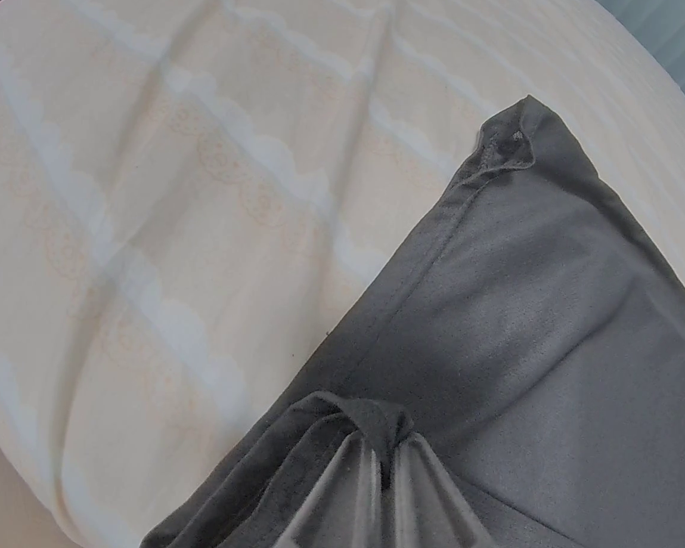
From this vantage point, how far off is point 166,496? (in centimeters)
8.9 cm
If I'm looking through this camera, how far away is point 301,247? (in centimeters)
12.4 cm
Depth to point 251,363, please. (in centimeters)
10.8 cm
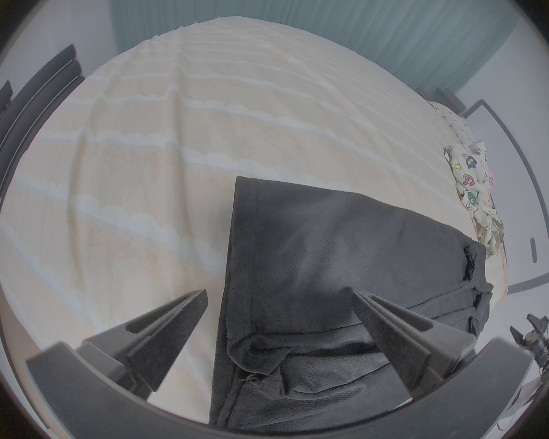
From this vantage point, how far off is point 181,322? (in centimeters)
6.2 cm
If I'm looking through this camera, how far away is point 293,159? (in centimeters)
14.4 cm
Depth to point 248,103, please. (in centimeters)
15.8 cm
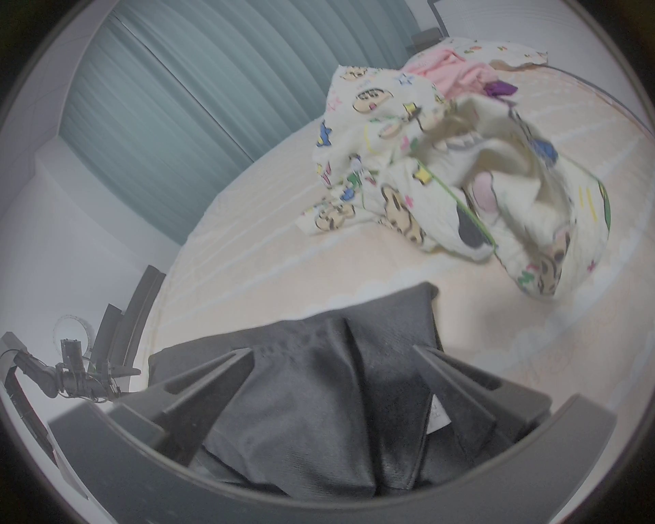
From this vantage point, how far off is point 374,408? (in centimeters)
8.6 cm
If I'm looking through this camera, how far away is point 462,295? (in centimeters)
10.1 cm
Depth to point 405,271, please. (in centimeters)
13.3 cm
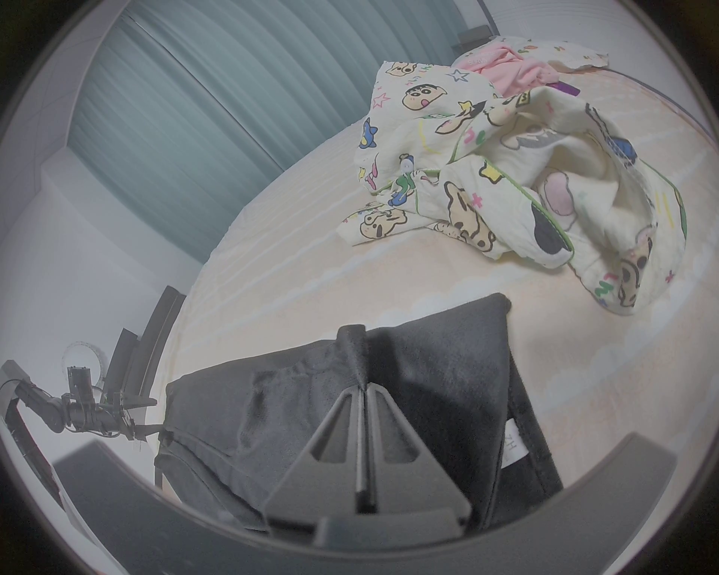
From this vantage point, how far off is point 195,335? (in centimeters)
38.8 cm
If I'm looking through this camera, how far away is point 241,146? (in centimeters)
110.6 cm
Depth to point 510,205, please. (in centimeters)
8.4 cm
